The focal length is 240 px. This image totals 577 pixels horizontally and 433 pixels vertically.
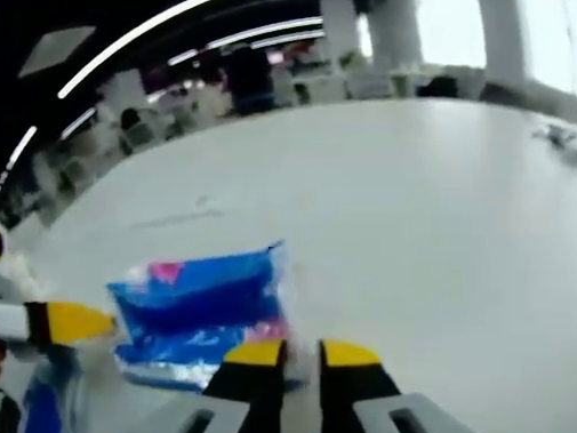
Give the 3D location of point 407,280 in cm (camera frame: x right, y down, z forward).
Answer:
(7.8, 4.1, 14.3)

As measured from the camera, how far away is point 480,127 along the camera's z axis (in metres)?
0.380

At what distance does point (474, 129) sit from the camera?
36.7cm

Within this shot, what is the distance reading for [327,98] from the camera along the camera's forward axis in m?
2.568

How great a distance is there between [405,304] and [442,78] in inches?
89.62

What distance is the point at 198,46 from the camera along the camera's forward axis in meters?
3.325

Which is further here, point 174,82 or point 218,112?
point 174,82

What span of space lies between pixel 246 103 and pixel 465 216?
2.482 m

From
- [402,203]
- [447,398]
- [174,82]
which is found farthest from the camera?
[174,82]

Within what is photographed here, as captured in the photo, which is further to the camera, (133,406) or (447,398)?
(133,406)

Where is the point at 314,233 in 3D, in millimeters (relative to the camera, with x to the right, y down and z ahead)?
(22, 14, 204)

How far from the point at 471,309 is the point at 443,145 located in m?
0.295

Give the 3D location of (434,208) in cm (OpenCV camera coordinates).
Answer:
(13.5, -0.9, 19.7)

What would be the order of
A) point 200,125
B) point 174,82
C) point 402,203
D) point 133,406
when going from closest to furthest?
point 133,406
point 402,203
point 200,125
point 174,82

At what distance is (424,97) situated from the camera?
179.5 centimetres

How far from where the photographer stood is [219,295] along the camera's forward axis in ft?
0.410

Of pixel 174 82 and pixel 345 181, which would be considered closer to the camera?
pixel 345 181

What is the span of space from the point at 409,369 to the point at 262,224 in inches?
6.97

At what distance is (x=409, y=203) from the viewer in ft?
0.690

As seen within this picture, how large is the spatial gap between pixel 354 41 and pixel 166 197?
18.421 feet

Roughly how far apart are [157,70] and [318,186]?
150.95 inches

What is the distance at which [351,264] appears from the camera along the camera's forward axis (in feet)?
0.546

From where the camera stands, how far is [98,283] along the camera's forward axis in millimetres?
210
